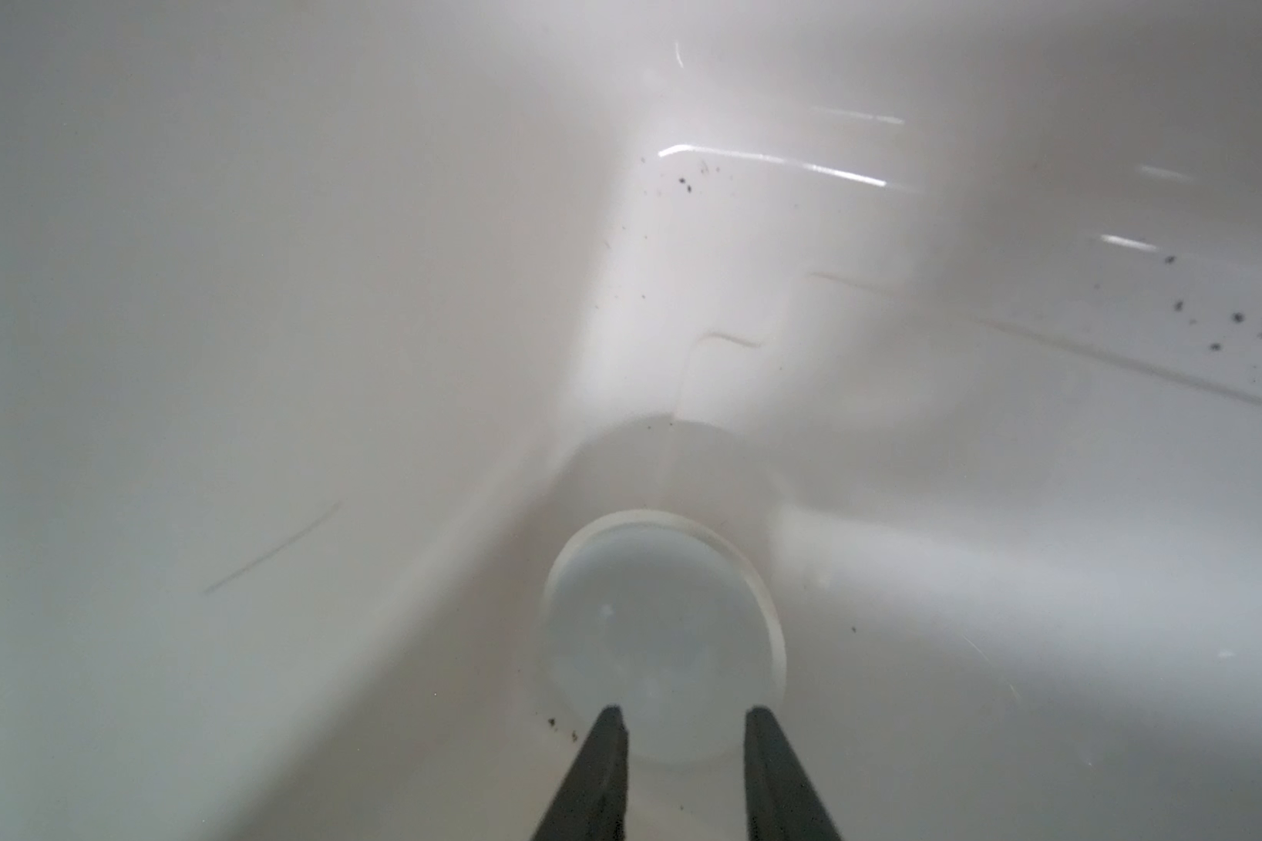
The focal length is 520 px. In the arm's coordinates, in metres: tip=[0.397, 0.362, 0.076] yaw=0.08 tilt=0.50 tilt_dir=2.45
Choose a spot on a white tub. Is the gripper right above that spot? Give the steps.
White tub: pixel (973, 297)
Where the gripper would land: (753, 608)
Gap right in the picture ≈ 0.050 m
Gap up in the picture ≈ 0.078 m
Picture right, in the arm's axes = (cos(yaw), sin(yaw)) = (cos(0.08), sin(0.08)) = (0.997, 0.080)
Picture up, in the arm's axes = (-sin(yaw), cos(yaw)) = (-0.080, 0.997)
Move = gap right · picture right + gap up · picture up = 0.050 · (0.997, 0.080) + 0.078 · (-0.080, 0.997) = (0.044, 0.082) m
Goal = tip + move = (0.397, 0.362) + (0.044, 0.082) = (0.441, 0.444) m
Distance to move = √(0.044² + 0.082²) = 0.093 m
Lined up (within 0.02 m)? 0.093 ≥ 0.02, so no
